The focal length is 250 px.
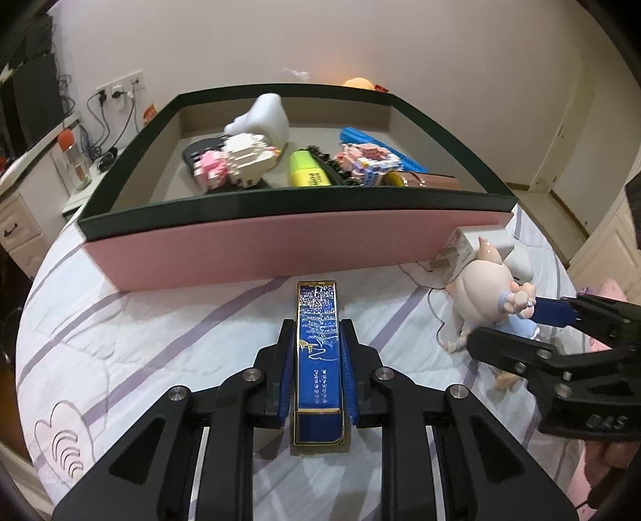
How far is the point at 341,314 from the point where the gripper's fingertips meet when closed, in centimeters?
1.7

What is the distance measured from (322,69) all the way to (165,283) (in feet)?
3.672

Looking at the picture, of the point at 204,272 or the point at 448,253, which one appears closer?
the point at 204,272

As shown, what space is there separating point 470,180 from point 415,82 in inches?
48.46

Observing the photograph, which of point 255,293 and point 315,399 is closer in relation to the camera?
point 315,399

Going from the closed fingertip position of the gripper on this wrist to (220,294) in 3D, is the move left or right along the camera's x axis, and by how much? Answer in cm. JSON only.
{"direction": "left", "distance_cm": 5.2}

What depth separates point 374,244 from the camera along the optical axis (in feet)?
0.446

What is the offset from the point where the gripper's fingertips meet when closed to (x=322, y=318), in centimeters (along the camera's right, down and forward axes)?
(0.4, -0.9, -1.8)

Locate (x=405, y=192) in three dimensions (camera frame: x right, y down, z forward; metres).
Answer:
(0.045, -0.035, 0.112)

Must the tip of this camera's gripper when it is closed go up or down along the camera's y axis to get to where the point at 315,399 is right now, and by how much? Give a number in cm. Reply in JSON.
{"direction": "down", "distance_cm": 2.2}

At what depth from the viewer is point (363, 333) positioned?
0.412ft

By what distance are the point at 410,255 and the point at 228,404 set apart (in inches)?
5.26

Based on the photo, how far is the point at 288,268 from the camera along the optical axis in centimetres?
13.7

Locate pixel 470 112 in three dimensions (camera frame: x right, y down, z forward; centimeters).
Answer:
(101.7, -98.5, 114.8)

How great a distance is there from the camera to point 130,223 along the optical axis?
0.296ft

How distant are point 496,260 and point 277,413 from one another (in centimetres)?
13.0

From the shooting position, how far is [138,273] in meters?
0.114

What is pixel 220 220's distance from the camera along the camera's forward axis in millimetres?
103

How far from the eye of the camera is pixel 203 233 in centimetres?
10.5

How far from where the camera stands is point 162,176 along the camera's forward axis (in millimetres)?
192

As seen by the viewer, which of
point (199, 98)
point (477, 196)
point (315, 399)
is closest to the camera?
point (315, 399)

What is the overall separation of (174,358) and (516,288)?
184mm

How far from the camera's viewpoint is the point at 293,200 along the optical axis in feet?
0.343

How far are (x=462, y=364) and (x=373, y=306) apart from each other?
0.219ft

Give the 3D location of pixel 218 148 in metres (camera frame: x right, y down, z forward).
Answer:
(-0.084, -0.101, 0.188)

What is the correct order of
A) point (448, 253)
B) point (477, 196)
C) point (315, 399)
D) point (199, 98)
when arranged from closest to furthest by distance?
1. point (315, 399)
2. point (477, 196)
3. point (448, 253)
4. point (199, 98)

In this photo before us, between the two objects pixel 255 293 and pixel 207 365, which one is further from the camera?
pixel 255 293
